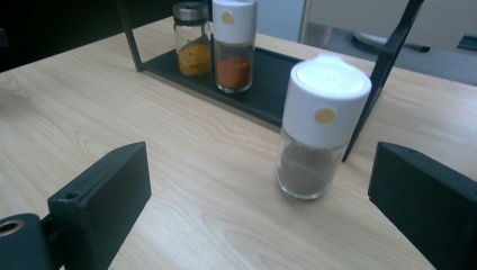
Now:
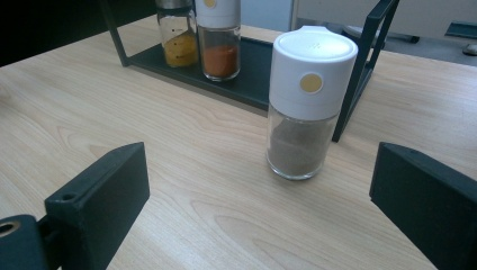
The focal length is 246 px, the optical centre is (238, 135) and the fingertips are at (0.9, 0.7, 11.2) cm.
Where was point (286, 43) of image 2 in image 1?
[302, 75]
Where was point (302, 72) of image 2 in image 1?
[317, 105]
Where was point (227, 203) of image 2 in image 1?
[237, 218]
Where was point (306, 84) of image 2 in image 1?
[320, 116]
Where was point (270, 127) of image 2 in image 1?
[281, 148]
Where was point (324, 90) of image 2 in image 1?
[337, 122]
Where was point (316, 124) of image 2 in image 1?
[327, 151]
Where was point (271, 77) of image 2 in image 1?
[286, 103]
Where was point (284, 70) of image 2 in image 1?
[299, 101]
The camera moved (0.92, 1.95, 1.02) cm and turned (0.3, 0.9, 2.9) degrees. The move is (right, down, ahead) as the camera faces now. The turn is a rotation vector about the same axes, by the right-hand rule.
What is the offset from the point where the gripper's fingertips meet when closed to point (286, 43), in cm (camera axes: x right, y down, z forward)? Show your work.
Match in image 1: (302, 75)
Lens distortion: small
With the camera's turn undone = (302, 75) rotated by (-0.3, -0.9, -2.9) degrees = (295, 74)
Parallax in y = 74 - 43 = 31 px
Pixels from centre = 74 - 135 = -61 px
Depth = (focal length × move down - pixels from centre × move ahead) / parallax = (246 × 1.95 - (-61) × 1.02) / 31 = (479.7 - (-62.22)) / 31 = 541.92 / 31 = 17.5 cm
Right of the camera = (x - centre x) × depth / focal length = (286 - 238) × 17.5 / 246 = 3.4 cm
Down from the camera = (y - centre y) × depth / focal length = (43 - 135) × 17.5 / 246 = -6.5 cm
From the fingertips = (right, down, depth) - fingertips = (3.4, -6.5, 17.5) - (0.9, 0.7, 11.2) = (2.5, -7.2, 6.3) cm
Would the fingertips close on that exact spot? no
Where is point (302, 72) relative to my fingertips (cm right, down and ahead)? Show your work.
Match in image 1: (317, 105)
Lens distortion: small
With the camera's turn undone = (317, 105) rotated by (-0.3, -0.9, -2.9) degrees = (311, 103)
Parallax in y = 103 - 72 = 31 px
Pixels from centre = 103 - 135 = -32 px
Depth = (focal length × move down - pixels from centre × move ahead) / parallax = (246 × 1.95 - (-32) × 1.02) / 31 = (479.7 - (-32.64)) / 31 = 512.34 / 31 = 16.5 cm
Right of the camera = (x - centre x) × depth / focal length = (302 - 238) × 16.5 / 246 = 4.3 cm
Down from the camera = (y - centre y) × depth / focal length = (72 - 135) × 16.5 / 246 = -4.2 cm
From the fingertips = (right, down, depth) - fingertips = (4.3, -4.2, 16.5) - (0.9, 0.7, 11.2) = (3.4, -4.9, 5.3) cm
Would the fingertips close on that exact spot? no
